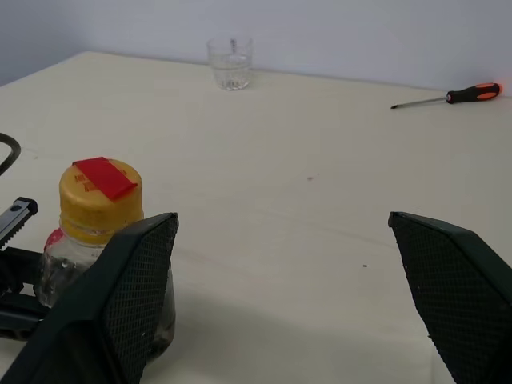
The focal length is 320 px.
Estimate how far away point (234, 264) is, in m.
0.29
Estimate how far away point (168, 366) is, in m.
0.23
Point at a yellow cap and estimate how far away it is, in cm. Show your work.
Position in the image: (91, 218)
Endpoints: (60, 204), (140, 200)
Span in the image = √((140 - 60)² + (204 - 200)²) = 80 px
Actual span ≈ 3.5 cm
Distance from the camera = focal length × actual span / span in the image = 320 × 3.5 / 80 = 14.0 cm
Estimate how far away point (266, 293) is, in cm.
27.1
